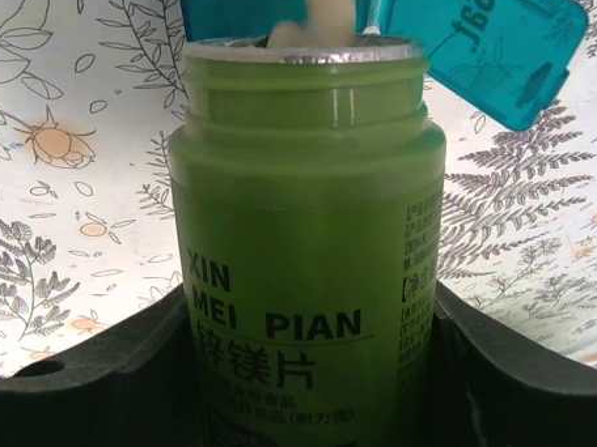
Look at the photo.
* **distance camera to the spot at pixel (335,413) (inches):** 3.5
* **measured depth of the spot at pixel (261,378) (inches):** 3.4
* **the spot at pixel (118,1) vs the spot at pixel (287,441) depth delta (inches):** 1.1
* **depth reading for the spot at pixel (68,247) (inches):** 8.0
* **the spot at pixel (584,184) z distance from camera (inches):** 8.8
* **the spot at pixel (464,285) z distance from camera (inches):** 11.8
